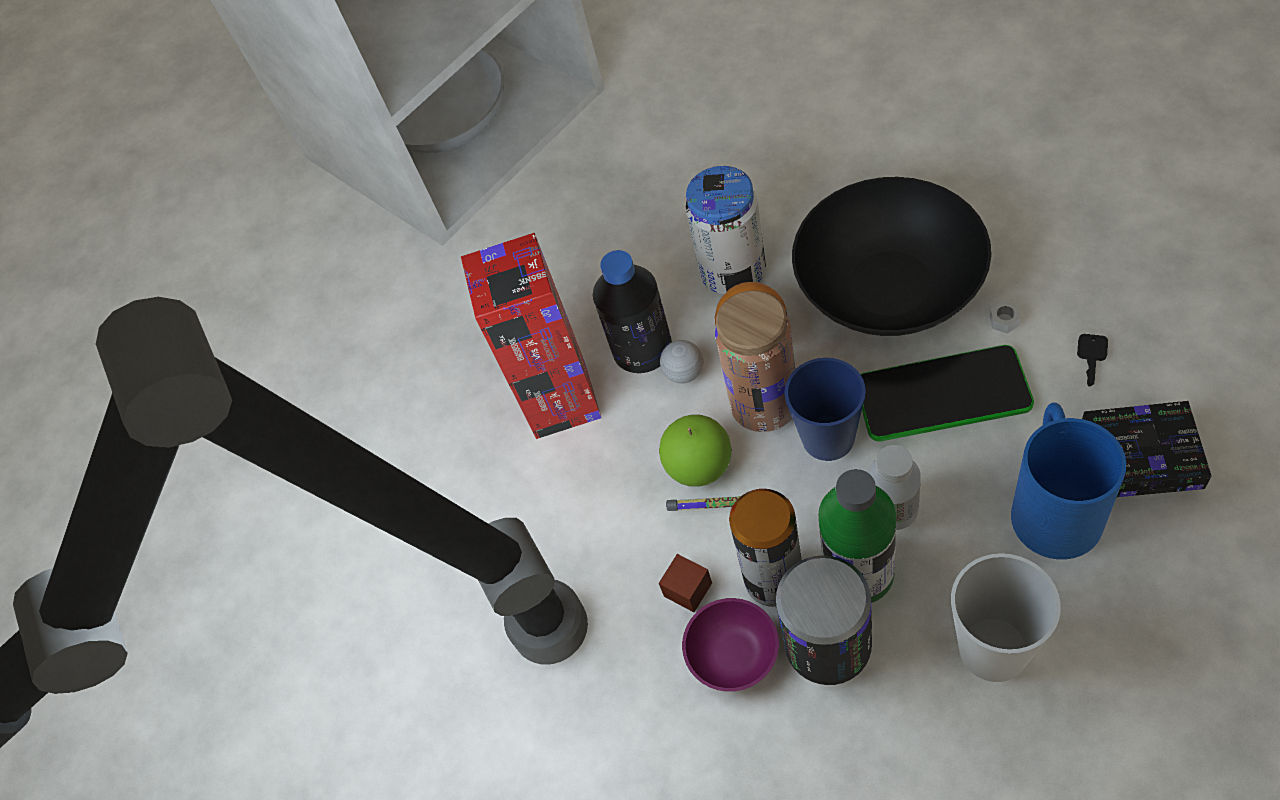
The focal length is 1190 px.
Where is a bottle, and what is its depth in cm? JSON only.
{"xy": [898, 482], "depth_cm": 100.2}
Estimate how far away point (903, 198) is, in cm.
120.9
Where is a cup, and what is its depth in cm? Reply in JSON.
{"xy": [826, 402], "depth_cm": 111.6}
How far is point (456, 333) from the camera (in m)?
1.264
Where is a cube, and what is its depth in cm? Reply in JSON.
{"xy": [685, 582], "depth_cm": 104.0}
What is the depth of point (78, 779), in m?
1.077
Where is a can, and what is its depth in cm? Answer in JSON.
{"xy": [764, 541], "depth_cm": 93.6}
